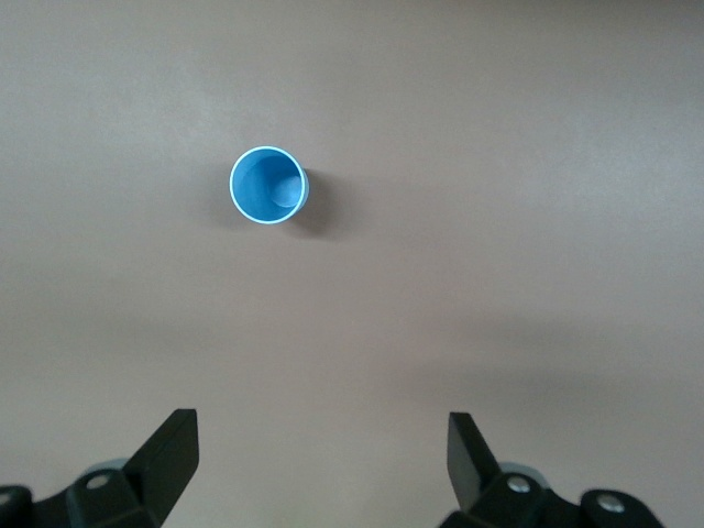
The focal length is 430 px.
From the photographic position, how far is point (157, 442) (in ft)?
0.409

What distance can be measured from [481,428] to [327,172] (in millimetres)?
401

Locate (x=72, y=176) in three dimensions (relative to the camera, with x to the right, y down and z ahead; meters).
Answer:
(-0.366, -0.116, 0.546)

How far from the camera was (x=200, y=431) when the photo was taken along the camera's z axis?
23.45 inches

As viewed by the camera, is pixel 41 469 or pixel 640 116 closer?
pixel 640 116

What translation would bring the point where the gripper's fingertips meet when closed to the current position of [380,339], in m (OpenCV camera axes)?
(0.044, 0.038, 0.402)

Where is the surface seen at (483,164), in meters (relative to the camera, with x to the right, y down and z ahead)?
(0.159, -0.126, 0.527)

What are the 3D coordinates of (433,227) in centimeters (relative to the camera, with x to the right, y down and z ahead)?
(10.0, -4.9, 54.1)

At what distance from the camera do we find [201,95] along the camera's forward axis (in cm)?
52.6

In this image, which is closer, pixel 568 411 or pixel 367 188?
pixel 367 188

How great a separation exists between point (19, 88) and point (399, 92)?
0.478 meters

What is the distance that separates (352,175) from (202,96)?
210 mm

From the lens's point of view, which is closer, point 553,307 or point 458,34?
point 458,34

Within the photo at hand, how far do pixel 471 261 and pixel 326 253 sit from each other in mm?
187

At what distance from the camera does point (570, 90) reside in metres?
0.510

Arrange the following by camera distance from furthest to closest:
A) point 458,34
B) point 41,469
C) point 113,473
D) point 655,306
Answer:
1. point 41,469
2. point 655,306
3. point 458,34
4. point 113,473

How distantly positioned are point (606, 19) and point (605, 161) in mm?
164

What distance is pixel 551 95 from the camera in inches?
20.13

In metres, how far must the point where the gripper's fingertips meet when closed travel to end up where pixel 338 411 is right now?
0.443

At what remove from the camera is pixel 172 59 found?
1.706ft

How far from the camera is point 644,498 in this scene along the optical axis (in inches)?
23.13

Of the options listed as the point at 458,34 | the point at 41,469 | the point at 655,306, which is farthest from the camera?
the point at 41,469

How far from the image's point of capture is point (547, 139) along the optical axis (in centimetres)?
51.9

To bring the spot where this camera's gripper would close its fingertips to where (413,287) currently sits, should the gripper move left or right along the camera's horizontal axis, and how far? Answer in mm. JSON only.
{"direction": "right", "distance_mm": 86}

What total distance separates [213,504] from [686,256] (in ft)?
2.382

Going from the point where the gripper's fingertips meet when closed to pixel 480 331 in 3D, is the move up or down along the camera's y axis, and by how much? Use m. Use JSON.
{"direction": "down", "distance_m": 0.027}

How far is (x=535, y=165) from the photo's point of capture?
0.525 meters
